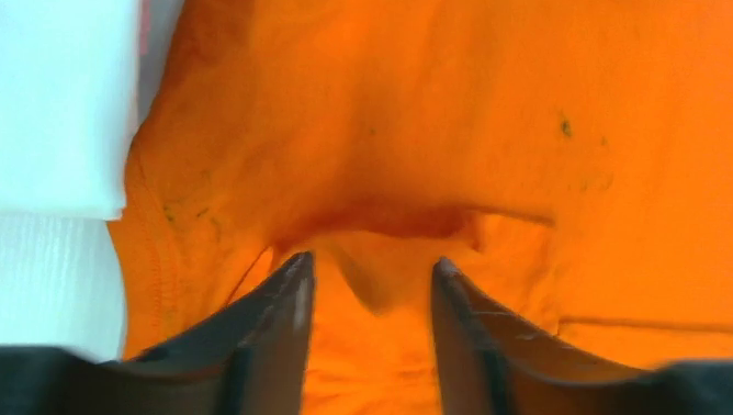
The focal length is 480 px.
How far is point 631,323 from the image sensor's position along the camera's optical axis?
0.297m

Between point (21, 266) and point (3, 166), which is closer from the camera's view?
point (3, 166)

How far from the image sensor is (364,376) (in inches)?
9.98

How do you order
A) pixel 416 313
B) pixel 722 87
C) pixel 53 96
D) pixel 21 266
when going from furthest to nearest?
pixel 722 87
pixel 416 313
pixel 21 266
pixel 53 96

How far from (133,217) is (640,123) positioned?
0.271 meters

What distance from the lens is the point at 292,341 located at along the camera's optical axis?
0.354 ft

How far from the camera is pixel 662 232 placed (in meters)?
0.288

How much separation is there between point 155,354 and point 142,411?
3.1cm

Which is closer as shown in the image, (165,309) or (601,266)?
(165,309)

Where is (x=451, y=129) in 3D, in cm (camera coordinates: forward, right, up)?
(23.8, 4.3, 3.9)

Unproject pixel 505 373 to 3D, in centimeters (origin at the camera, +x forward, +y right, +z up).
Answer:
(6.4, 1.9, -2.3)

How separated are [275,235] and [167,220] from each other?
0.049 metres

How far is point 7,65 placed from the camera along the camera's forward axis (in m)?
0.102

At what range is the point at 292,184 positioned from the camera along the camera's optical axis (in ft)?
0.731

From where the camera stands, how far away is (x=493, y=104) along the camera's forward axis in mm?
241

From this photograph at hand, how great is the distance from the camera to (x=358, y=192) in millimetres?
234

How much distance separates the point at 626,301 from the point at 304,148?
0.220 metres

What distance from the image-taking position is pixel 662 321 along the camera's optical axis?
0.304 metres

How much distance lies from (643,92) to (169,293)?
272 mm

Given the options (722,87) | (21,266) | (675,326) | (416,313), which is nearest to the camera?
(21,266)

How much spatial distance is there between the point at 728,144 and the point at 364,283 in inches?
9.47

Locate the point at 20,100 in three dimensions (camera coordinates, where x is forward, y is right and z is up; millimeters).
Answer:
(105, -77, 24)

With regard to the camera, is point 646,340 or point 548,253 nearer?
point 548,253
